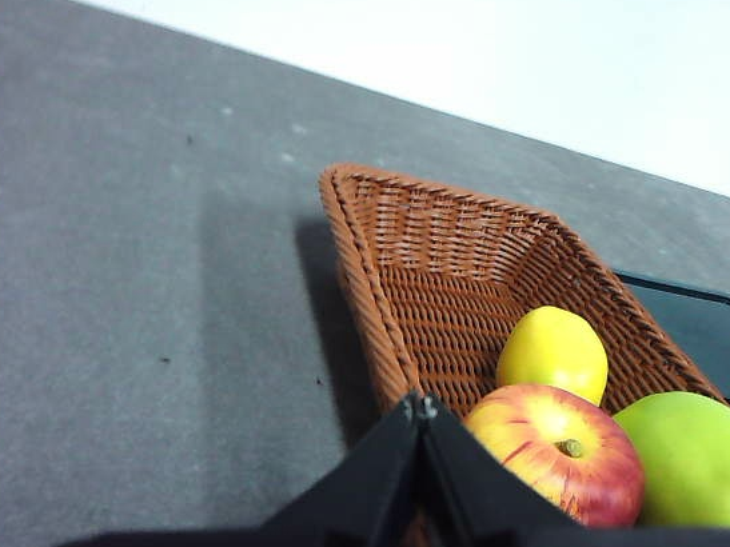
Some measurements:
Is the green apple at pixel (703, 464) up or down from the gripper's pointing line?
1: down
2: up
1: down
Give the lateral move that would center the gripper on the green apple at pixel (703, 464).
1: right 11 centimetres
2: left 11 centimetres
1: right 11 centimetres
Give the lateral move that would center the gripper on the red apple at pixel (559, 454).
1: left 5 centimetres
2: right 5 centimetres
2: right 5 centimetres
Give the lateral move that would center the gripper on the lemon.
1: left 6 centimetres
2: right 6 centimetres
2: right 6 centimetres
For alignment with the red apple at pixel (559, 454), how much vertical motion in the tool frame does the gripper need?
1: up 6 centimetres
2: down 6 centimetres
2: down 6 centimetres
